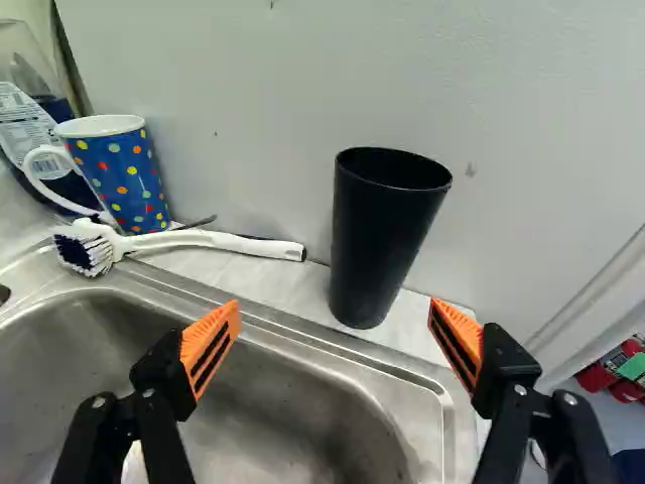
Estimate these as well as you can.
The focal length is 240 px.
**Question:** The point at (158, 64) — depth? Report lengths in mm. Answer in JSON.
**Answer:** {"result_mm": 256}

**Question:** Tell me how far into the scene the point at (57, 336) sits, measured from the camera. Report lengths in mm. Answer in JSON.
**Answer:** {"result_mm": 254}

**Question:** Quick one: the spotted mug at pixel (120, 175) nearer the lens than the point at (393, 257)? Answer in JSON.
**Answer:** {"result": false}

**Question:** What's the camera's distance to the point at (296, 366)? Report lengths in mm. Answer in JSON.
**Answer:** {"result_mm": 236}

